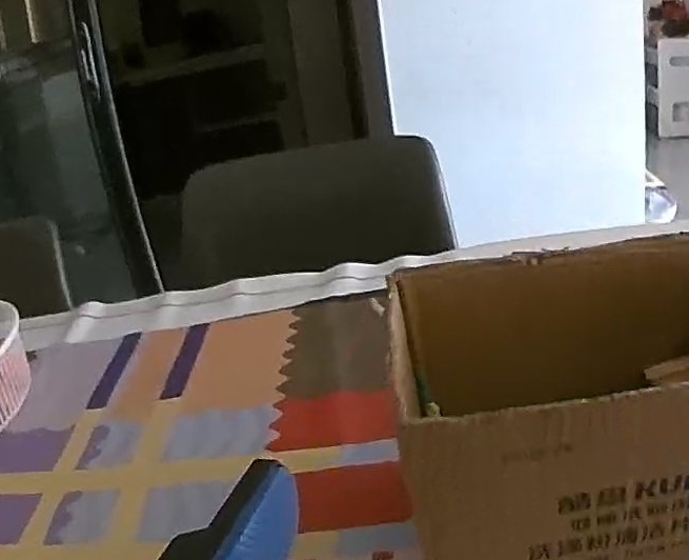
What's the distance from my viewpoint to point x=611, y=70, in feet? Reply in plain English.
Point x=611, y=70 appears at a camera distance of 4.4 ft.

Estimate depth: point x=135, y=65. (Unit: feet) Reply in plain English.
From where the picture was taken, point x=135, y=65 is about 9.8 ft away.

I'd like the distance from the camera to point x=2, y=114. (Unit: feet) Reply in plain English.
Point x=2, y=114 is at a depth of 5.4 ft.

Compared to point x=581, y=411, how much farther from the lens is point x=36, y=251, in feet? Reply in plain English.
Relative to the camera, point x=36, y=251 is deeper than point x=581, y=411 by 2.0 ft.

how far away is point x=96, y=137 from the camera in this shot
(Unit: feet) Reply in plain English.
Point x=96, y=137 has a depth from the camera of 5.3 ft.

What's the depth of point x=424, y=204 in this frame, in feet? Reply in plain English.
The estimated depth of point x=424, y=204 from the camera is 2.8 ft.

Determine the distance from point x=611, y=70 to point x=581, y=411. (Unit: feet) Reply in plain English.
Going straight from point x=611, y=70 to point x=581, y=411 covers 4.4 ft.

